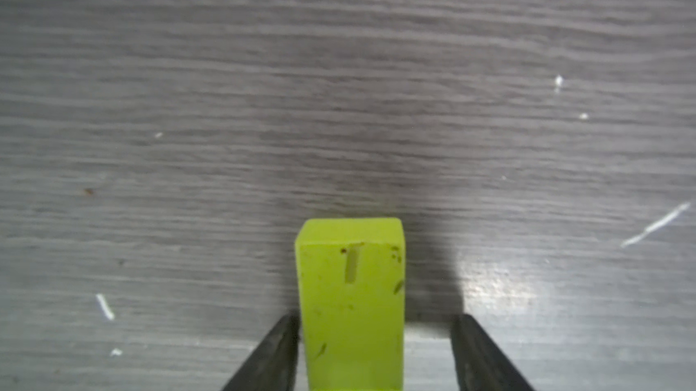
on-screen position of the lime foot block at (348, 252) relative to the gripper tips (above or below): above
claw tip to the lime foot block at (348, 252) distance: 3.9 centimetres
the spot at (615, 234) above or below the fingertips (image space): above
